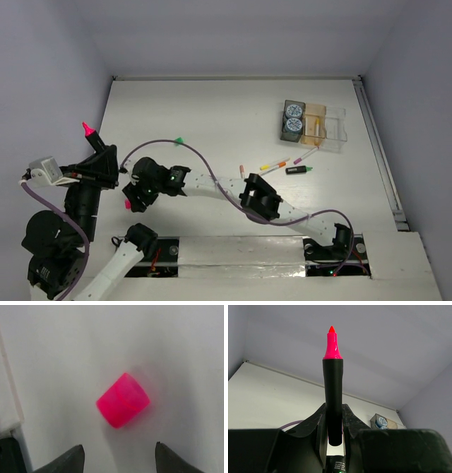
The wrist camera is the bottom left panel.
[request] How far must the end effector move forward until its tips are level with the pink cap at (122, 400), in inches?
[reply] around 0.9 inches
